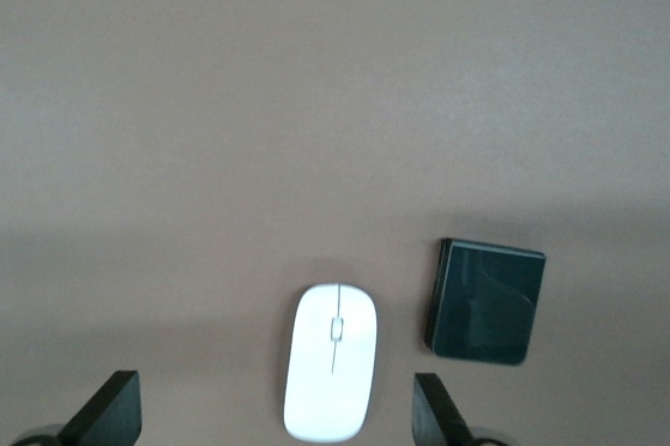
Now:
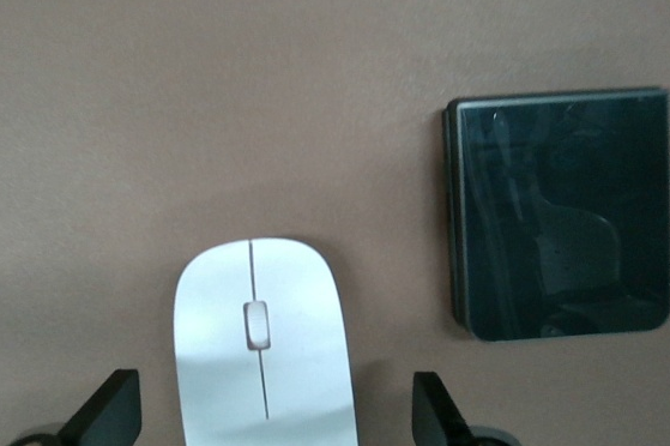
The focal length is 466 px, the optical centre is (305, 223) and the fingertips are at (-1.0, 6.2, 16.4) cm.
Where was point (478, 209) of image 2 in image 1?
[450, 294]
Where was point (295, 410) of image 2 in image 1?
[345, 373]
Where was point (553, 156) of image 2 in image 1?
[488, 277]
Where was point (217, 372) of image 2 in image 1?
[313, 347]
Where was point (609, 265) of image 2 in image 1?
[502, 333]
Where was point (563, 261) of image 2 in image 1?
[483, 328]
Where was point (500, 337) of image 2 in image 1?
[446, 356]
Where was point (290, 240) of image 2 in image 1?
[358, 289]
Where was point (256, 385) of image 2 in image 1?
[330, 357]
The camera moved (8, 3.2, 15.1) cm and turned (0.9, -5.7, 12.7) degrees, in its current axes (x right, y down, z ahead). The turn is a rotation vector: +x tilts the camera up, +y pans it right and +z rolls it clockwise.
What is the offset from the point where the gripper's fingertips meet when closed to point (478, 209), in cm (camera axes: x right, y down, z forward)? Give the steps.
Same point in image 1: (450, 294)
Lens distortion: small
Without the rotation = (450, 294) rotated by (-0.9, 5.7, -12.7) degrees = (516, 264)
Disparity in y = 264 - 209 = 55 px
Pixels from centre = 264 - 223 = 41 px
Depth = (focal length * move down - pixels from centre * move ahead) / disparity = (466 * 3.2 - 41 * 15.1) / 55 = (1491.2 - 619.1) / 55 = 872.1 / 55 = 15.9 cm
Right of the camera = (x - centre x) * depth / focal length = (478 - 305) * 15.9 / 466 = 5.9 cm
Down from the camera = (y - centre y) * depth / focal length = (209 - 223) * 15.9 / 466 = -0.5 cm
Offset = (right, down, depth) - fingertips = (5.9, -0.5, 15.9) - (-1.0, 6.2, 16.4) = (6.9, -6.7, -0.5) cm
Would closing now pinch that exact spot? no
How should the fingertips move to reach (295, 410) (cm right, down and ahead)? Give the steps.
Same point in image 1: (345, 373)
Lens distortion: small
Without the rotation = (345, 373) rotated by (-0.9, 5.7, -12.7) degrees = (426, 366)
Disparity in x = 426 - 295 = 131 px
Pixels from centre = 426 - 305 = 121 px
Depth = (focal length * move right - pixels from centre * move ahead) / disparity = (466 * 8 - 121 * 15.1) / 131 = (3728 - 1827.1) / 131 = 1900.9 / 131 = 14.5 cm
Right of the camera = (x - centre x) * depth / focal length = (295 - 305) * 14.5 / 466 = -0.3 cm
Down from the camera = (y - centre y) * depth / focal length = (410 - 223) * 14.5 / 466 = 5.8 cm
Offset = (right, down, depth) - fingertips = (-0.3, 5.8, 14.5) - (-1.0, 6.2, 16.4) = (0.7, -0.4, -1.9) cm
Would closing now pinch that exact spot? yes
